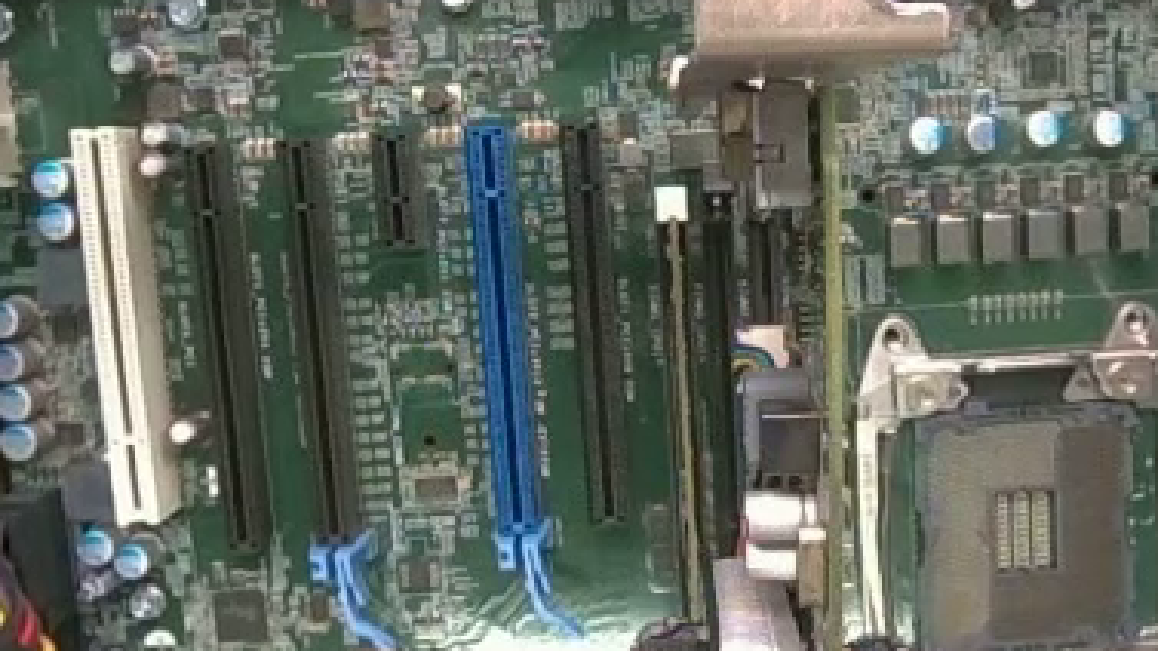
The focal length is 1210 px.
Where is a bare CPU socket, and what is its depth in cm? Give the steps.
Location: (1009, 514)
Opposite edges: (1025, 413), (1025, 649)
Apparent size = 649 − 413 = 236 px
Physical size ≈ 5.6 cm
Distance = focal length × physical size ÷ apparent size = 1210 × 5.6 ÷ 236 = 28.7 cm
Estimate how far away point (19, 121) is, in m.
0.26
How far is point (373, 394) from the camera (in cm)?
27.3
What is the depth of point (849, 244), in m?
0.27
